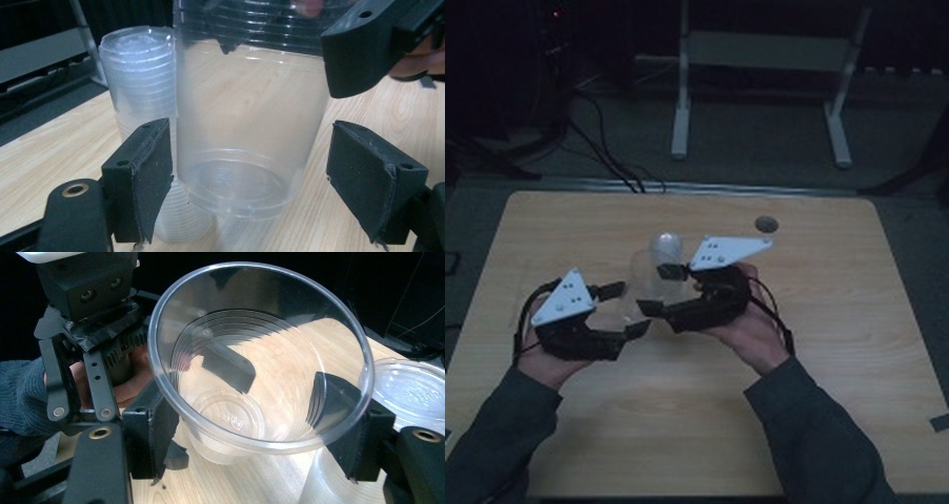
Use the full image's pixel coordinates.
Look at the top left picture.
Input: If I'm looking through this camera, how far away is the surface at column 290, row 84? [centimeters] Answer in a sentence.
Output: The surface at column 290, row 84 is at a depth of 9.2 cm.
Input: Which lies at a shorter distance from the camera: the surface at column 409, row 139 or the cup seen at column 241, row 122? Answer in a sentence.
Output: Depth-wise, of the surface at column 409, row 139 and the cup seen at column 241, row 122, the nearer is the cup seen at column 241, row 122.
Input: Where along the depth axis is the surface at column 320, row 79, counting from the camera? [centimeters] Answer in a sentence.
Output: The surface at column 320, row 79 is at a depth of 9.2 cm.
